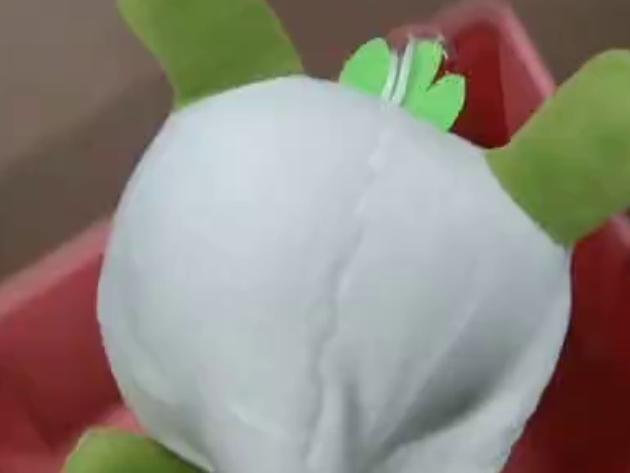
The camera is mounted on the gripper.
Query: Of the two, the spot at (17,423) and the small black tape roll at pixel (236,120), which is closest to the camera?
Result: I'd need a view that shows the small black tape roll, and this one doesn't.
Query: Give the pixel coordinates of a doll.
Result: (321,303)
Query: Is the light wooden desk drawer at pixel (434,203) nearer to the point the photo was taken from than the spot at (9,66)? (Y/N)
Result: No light wooden desk drawer in view, so I can't say.
